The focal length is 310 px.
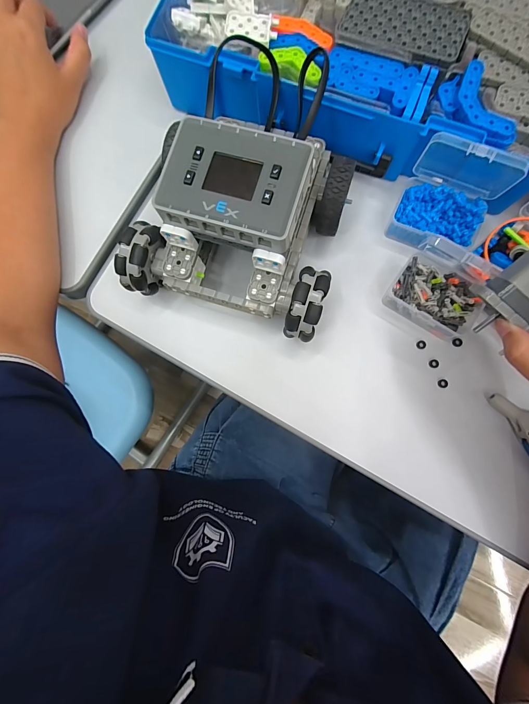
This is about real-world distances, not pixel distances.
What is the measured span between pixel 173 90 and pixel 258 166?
183mm

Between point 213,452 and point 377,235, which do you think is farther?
point 213,452

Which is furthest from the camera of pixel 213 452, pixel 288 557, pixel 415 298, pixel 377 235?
pixel 213 452

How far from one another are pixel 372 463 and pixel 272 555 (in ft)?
0.383

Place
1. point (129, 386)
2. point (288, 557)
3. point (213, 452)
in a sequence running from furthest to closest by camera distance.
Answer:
point (129, 386) > point (213, 452) > point (288, 557)

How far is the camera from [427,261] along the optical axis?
0.277m

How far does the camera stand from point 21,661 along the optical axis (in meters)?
0.092

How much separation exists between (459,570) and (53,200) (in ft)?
2.158

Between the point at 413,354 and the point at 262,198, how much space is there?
0.637 feet

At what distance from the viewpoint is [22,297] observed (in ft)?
0.883

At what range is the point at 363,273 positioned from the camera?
30.3 centimetres

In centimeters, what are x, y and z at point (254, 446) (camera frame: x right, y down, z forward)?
(-1.4, 12.7, 41.6)

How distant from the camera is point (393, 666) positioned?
212 mm

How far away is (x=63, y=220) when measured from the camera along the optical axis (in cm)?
32.1

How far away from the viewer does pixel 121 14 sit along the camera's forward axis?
34.5 cm

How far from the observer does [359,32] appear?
0.848 feet

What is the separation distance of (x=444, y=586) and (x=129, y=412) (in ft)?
1.816

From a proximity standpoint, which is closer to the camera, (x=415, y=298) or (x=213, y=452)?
(x=415, y=298)

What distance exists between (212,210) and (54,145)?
9.09 inches

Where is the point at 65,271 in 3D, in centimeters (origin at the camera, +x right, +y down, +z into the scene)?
(-20.2, -8.2, 31.5)

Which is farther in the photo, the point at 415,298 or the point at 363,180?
the point at 363,180

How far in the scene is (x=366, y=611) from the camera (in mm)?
249

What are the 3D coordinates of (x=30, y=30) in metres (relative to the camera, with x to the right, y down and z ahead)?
(-0.210, -0.289, 0.278)
